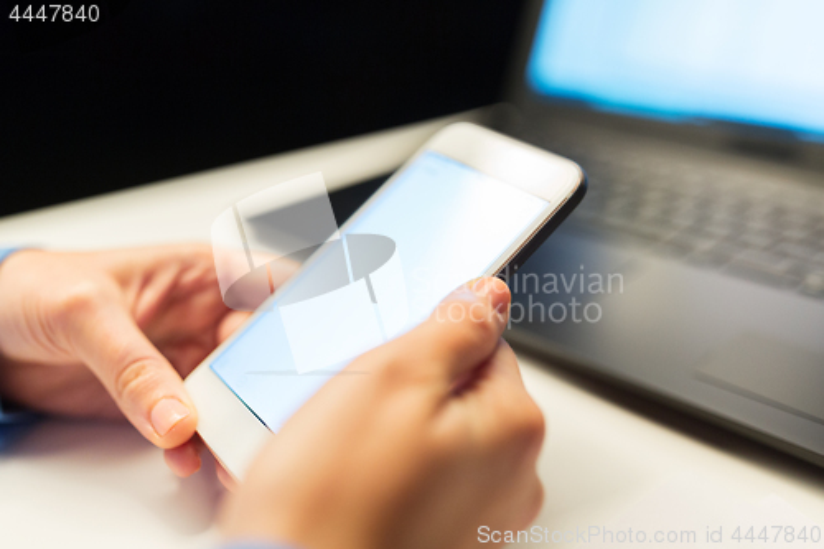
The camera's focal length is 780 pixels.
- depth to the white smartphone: 22cm
